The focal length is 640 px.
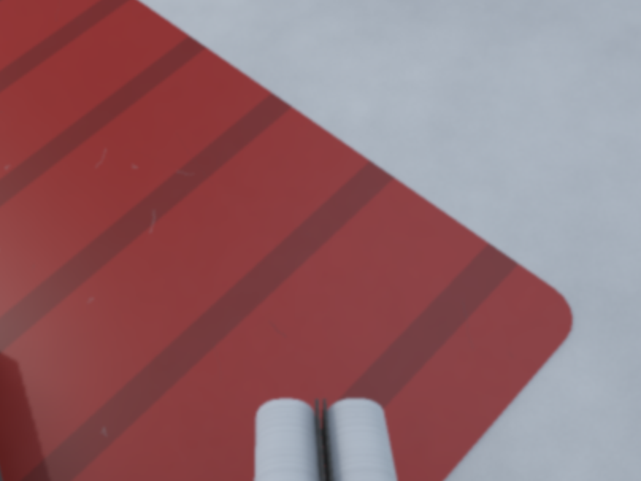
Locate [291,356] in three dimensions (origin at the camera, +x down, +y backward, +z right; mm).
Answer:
(37, -205, -10)

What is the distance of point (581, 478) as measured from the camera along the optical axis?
7.30 inches

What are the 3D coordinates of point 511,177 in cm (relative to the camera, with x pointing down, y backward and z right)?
(-2.3, -23.7, 6.8)

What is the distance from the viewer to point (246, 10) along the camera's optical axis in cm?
28.8

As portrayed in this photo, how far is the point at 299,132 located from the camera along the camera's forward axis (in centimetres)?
25.1

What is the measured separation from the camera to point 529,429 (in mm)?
192

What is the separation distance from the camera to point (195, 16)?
28.8 centimetres

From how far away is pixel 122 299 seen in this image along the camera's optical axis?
21.8 centimetres

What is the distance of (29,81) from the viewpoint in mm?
272

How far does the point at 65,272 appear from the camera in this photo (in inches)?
8.82

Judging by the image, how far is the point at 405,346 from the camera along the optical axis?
205 mm
